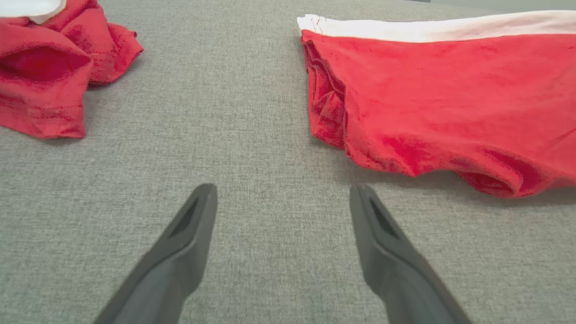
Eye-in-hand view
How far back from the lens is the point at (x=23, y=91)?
In camera coordinates, the point at (x=23, y=91) has a depth of 16.5 cm.
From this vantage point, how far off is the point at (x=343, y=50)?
The point at (x=343, y=50) lies at roughly 24.3 cm from the camera.
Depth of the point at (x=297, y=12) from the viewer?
In this image, the depth of the point at (x=297, y=12) is roughly 32.3 cm.
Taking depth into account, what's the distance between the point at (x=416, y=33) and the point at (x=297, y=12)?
The distance separating the point at (x=416, y=33) and the point at (x=297, y=12) is roughly 11.4 cm.
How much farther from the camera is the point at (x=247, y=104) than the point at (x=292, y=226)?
The front-to-back separation from the point at (x=292, y=226) back to the point at (x=247, y=104) is 5.3 cm.
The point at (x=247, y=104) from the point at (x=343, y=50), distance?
The distance separating the point at (x=247, y=104) and the point at (x=343, y=50) is roughly 8.6 cm.
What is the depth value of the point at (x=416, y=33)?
The depth of the point at (x=416, y=33) is 27.0 cm.
